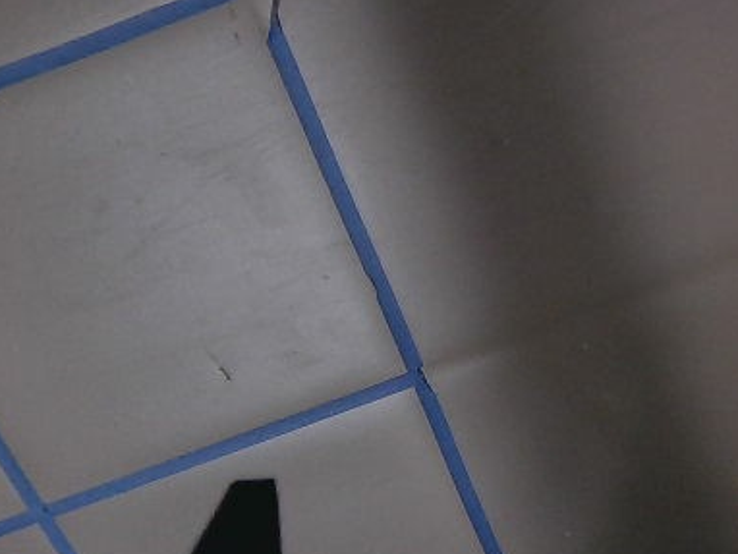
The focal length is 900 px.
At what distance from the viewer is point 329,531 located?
1.899ft

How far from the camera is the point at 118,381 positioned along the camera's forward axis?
1.761 ft

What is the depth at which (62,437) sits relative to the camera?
0.55 metres

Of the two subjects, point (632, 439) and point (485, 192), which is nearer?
point (485, 192)

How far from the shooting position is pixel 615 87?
18.30 inches

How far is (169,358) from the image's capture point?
0.53m

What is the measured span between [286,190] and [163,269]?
82 millimetres

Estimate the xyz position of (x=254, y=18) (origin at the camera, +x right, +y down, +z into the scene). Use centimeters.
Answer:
(-5.8, -13.0, 45.5)

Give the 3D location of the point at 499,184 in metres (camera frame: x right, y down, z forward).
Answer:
(0.071, -0.051, 0.488)

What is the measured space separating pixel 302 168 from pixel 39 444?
8.98 inches

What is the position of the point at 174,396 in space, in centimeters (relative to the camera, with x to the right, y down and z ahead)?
(-11.0, 6.8, 54.0)

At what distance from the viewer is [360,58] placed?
0.46m

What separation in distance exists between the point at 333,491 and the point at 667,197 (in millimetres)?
267

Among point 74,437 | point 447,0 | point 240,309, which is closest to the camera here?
point 447,0

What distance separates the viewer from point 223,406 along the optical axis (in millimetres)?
543

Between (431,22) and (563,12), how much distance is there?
2.68 inches

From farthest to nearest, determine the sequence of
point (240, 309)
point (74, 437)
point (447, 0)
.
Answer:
point (74, 437), point (240, 309), point (447, 0)

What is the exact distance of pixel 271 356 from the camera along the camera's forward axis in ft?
1.74

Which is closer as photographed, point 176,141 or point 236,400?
point 176,141

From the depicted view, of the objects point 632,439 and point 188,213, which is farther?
point 632,439

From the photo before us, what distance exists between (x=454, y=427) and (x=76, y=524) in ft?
0.77

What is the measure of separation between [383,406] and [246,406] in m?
0.08

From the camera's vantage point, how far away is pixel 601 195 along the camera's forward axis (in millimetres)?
489
